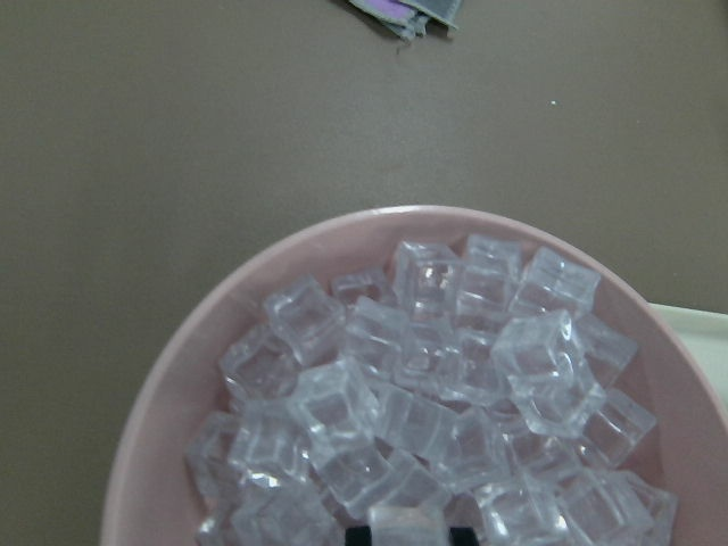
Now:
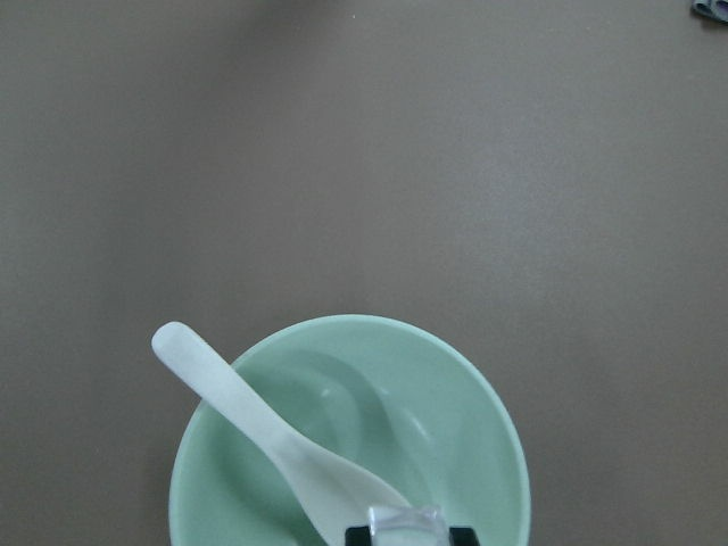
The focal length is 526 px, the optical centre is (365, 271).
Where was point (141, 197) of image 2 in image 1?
out of view
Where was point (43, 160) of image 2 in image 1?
out of view
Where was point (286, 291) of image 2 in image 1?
out of view
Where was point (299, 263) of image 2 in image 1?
out of view
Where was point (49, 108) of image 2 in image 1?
out of view
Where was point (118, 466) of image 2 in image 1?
out of view
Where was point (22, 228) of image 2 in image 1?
out of view
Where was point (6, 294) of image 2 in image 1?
out of view
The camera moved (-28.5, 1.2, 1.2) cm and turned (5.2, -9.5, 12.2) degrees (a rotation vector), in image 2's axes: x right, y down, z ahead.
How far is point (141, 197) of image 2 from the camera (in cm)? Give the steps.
In image 1: out of view, so can't triangulate
Estimated depth ~ 33.6 cm
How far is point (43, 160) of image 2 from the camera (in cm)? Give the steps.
In image 1: out of view, so can't triangulate
Estimated depth ~ 35.6 cm
